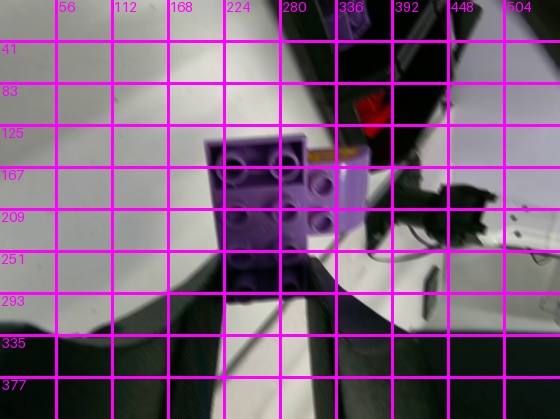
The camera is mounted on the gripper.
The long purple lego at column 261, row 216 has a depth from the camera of 0.121 m.
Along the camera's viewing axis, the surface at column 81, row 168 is 0.223 m out.
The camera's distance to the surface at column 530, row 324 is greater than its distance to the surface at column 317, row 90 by 0.701 m.
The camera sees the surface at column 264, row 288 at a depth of 0.135 m.
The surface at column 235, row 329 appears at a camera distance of 0.374 m.
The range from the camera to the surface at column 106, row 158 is 0.234 m.
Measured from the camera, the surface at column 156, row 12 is 0.238 m away.
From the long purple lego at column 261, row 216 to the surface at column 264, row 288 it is 0.030 m.
